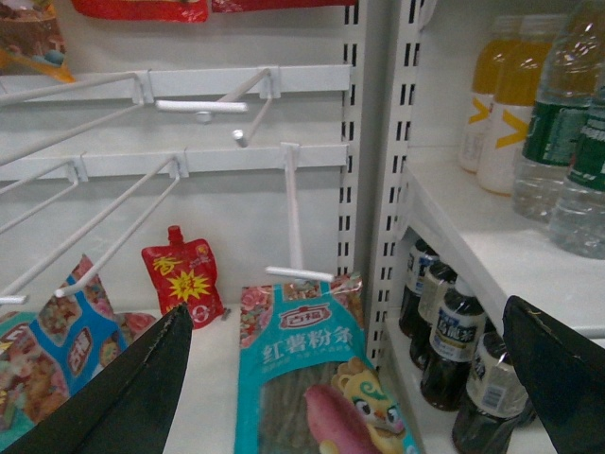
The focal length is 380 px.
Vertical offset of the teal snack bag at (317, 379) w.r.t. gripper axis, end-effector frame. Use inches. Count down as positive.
11.9
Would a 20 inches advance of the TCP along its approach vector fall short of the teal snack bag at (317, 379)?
no
